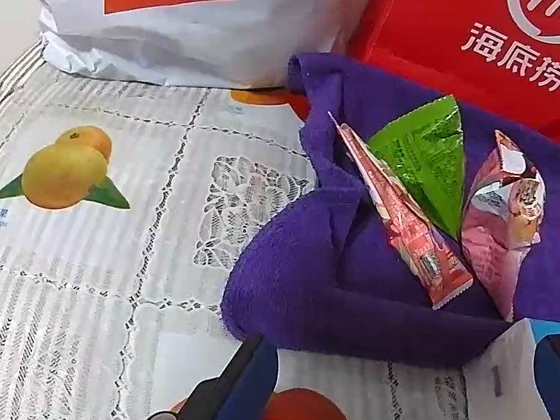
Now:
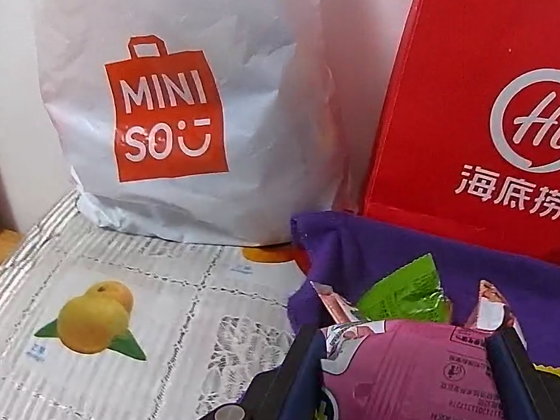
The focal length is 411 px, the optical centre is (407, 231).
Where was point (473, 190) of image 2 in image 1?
[479, 48]
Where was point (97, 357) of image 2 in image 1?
[71, 211]
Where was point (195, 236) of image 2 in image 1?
[180, 78]
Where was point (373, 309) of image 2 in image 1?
[387, 149]
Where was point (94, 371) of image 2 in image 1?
[68, 228]
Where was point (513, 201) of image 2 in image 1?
[515, 66]
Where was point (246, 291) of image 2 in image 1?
[240, 131]
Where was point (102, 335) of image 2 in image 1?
[76, 186]
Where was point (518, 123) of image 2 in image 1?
out of view
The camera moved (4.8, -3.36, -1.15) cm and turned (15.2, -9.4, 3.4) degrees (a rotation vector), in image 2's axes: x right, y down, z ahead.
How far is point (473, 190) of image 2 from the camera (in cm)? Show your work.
In image 1: (479, 48)
Lens distortion: too large to triangulate
Estimated depth ≈ 32.2 cm
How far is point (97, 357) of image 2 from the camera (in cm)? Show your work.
In image 1: (71, 211)
Lens distortion: too large to triangulate
Estimated depth ≈ 19.0 cm
